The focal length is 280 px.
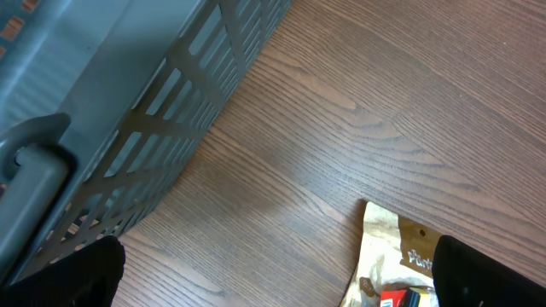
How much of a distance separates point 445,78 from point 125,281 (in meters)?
0.476

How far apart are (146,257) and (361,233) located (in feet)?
0.883

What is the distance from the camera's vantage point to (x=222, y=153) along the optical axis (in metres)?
0.343

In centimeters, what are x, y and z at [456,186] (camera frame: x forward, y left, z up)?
(34.6, -23.0, -4.0)

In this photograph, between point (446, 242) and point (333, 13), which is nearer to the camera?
point (446, 242)

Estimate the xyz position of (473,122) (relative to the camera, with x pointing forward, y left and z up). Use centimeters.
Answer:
(34.7, -25.1, 4.1)

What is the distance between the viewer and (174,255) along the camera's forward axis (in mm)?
343

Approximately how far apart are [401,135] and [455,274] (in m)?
0.289

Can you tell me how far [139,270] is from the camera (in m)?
0.343

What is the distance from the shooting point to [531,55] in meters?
0.348

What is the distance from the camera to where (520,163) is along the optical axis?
0.347m

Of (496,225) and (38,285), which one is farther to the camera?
(496,225)

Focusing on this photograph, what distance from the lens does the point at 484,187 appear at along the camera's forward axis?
346 mm

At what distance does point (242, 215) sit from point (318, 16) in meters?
0.266

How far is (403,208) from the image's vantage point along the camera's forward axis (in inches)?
13.57

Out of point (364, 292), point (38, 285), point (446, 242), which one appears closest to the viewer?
point (38, 285)

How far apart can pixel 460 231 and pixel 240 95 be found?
32.4 centimetres

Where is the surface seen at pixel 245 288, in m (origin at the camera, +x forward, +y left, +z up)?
(0.343, 0.036, -0.167)

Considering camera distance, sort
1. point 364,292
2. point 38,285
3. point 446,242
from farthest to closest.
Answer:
1. point 364,292
2. point 446,242
3. point 38,285

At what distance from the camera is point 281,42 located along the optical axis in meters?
0.345

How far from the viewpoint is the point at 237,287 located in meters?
0.343

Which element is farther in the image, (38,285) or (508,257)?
(508,257)

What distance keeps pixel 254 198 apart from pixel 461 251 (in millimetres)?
275
